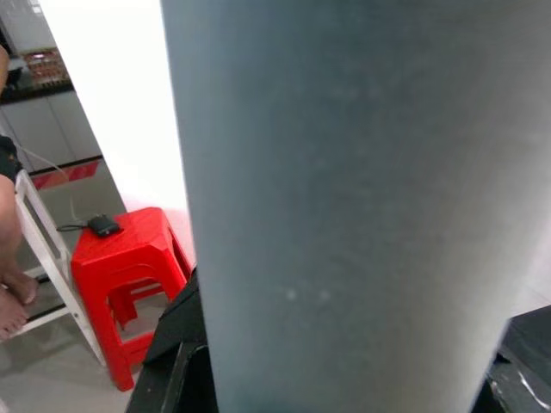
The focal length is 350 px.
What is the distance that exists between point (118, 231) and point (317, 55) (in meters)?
1.02

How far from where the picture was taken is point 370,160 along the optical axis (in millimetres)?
49

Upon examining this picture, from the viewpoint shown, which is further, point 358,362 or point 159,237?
point 159,237

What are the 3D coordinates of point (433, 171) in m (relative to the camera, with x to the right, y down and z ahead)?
(0.022, -0.005, 0.049)

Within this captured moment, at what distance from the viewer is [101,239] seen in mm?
937

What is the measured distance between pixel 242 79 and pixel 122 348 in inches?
43.42

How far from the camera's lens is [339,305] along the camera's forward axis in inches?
2.15

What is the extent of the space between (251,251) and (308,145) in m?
0.02

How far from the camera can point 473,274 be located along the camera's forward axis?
0.05m

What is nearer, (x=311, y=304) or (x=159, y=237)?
(x=311, y=304)

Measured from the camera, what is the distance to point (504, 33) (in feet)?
0.15

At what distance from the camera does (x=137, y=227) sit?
3.160ft

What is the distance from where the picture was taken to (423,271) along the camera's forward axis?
0.172 feet

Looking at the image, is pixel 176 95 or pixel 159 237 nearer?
pixel 176 95

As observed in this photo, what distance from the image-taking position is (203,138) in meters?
0.05

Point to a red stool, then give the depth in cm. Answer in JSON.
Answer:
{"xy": [130, 268], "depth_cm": 90.0}

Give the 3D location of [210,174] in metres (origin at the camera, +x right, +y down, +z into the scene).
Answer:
(-0.010, -0.005, 0.055)

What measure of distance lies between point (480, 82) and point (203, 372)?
2.62 inches
